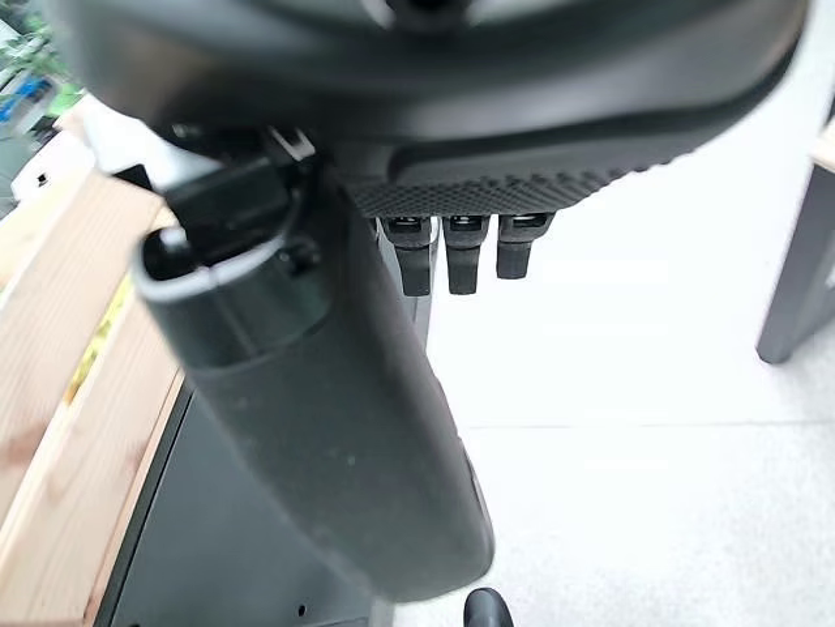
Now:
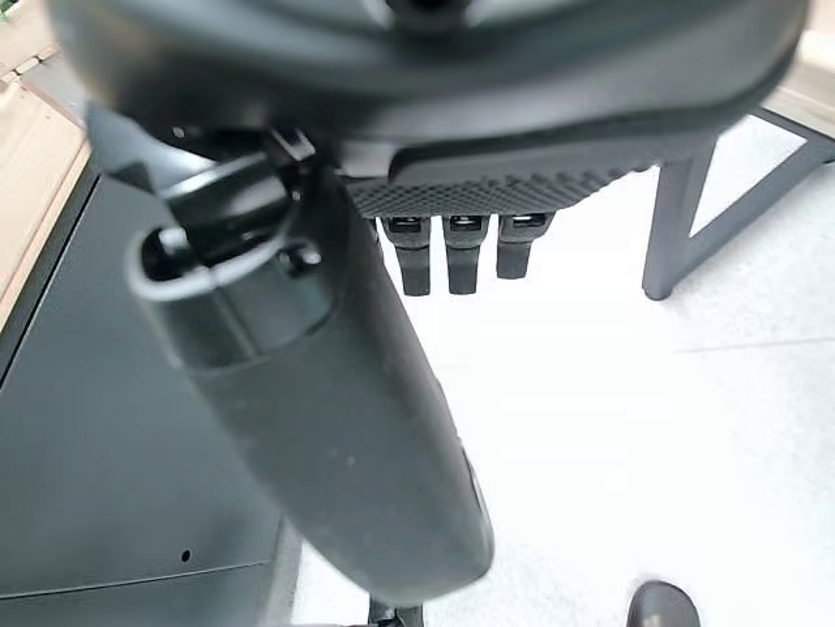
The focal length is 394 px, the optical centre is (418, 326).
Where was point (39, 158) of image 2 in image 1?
hidden
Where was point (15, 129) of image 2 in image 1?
hidden
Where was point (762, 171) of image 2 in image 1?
out of view
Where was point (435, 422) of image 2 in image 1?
on the gripper
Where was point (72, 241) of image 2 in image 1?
hidden
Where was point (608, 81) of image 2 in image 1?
on the gripper
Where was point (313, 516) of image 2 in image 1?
on the gripper
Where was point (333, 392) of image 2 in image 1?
on the gripper
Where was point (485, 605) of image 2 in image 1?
out of view
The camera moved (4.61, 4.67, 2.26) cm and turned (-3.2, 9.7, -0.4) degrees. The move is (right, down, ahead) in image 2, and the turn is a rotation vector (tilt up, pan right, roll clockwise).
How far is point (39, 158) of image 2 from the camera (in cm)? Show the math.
In image 1: hidden, so can't triangulate
Estimated depth ≈ 33.9 cm
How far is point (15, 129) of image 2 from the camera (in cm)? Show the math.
In image 1: hidden, so can't triangulate
Estimated depth ≈ 32.5 cm
